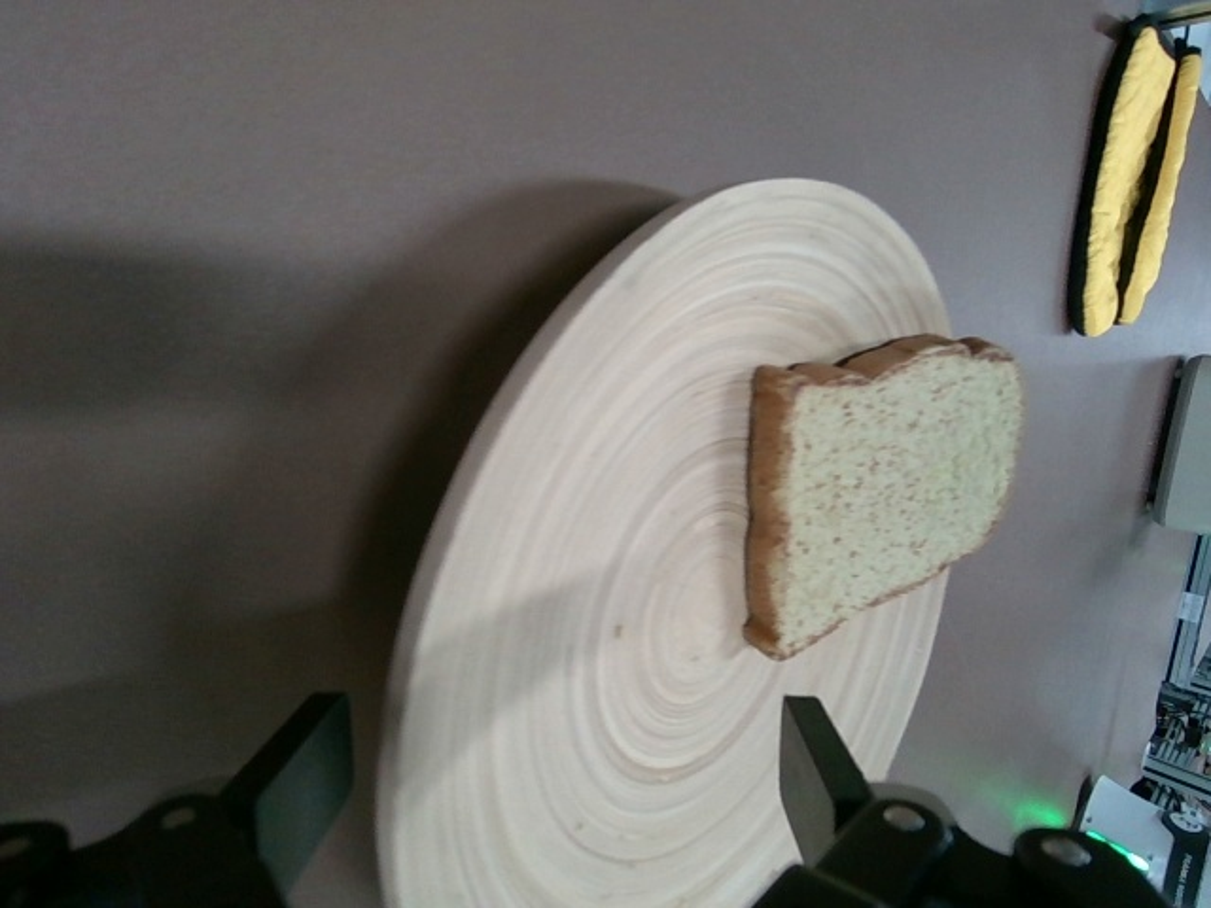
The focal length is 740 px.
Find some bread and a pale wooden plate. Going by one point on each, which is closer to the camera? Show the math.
Bread: at (880, 485), depth ≈ 29.0 cm
Pale wooden plate: at (606, 570), depth ≈ 22.8 cm
Compare the depths: 22.8 < 29.0
Answer: pale wooden plate
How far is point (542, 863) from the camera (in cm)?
22.0
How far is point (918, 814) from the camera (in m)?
0.104
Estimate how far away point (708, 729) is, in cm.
29.1
